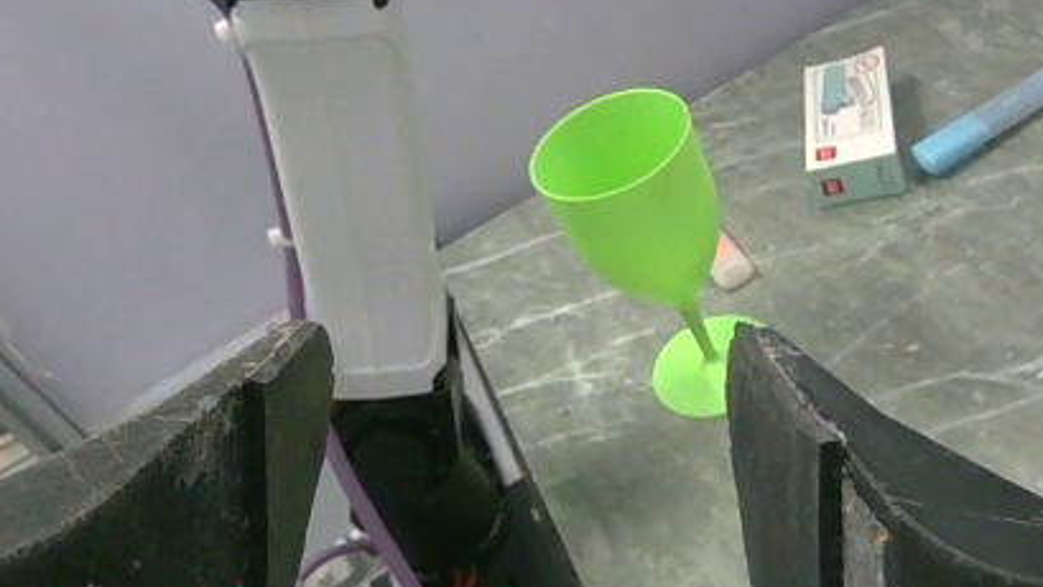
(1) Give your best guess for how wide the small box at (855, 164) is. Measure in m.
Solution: 0.051 metres wide.
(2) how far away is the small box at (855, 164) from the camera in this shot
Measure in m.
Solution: Somewhere near 0.667 metres.
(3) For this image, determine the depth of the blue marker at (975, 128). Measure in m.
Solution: Estimated at 0.670 metres.
